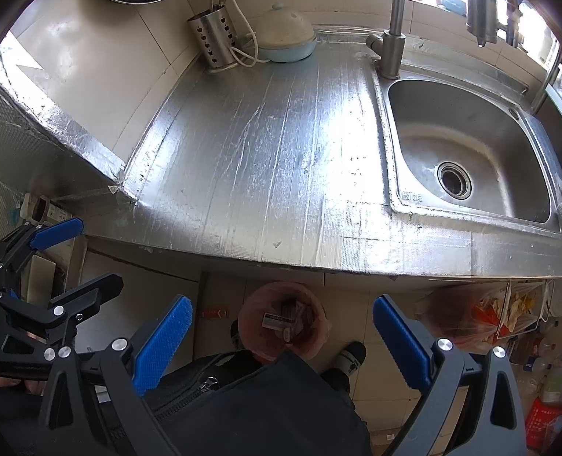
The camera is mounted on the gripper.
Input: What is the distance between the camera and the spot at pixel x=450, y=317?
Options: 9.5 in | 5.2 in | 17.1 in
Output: 17.1 in
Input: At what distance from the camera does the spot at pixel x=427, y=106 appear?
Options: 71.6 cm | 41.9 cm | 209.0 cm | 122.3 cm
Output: 41.9 cm
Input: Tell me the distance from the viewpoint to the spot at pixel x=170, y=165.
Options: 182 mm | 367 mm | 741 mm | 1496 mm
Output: 367 mm
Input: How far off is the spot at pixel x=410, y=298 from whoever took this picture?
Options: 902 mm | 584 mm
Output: 902 mm
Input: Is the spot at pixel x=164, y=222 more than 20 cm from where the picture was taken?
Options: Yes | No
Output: Yes
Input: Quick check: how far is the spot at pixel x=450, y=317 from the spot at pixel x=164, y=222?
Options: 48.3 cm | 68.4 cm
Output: 68.4 cm
